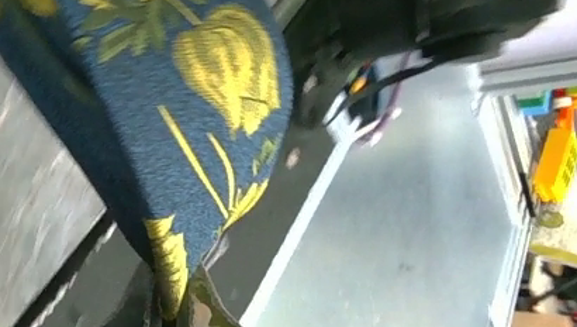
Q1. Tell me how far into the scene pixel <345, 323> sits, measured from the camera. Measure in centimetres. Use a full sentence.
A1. Looking through the camera, pixel <345, 323> is about 48.8 cm away.

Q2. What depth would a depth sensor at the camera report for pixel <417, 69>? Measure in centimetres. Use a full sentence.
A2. From the viewpoint of this photo, pixel <417, 69> is 51.3 cm away.

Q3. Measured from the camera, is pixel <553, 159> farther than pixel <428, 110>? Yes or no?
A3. yes

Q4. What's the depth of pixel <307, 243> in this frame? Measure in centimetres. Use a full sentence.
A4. The range from the camera to pixel <307, 243> is 45.0 cm.

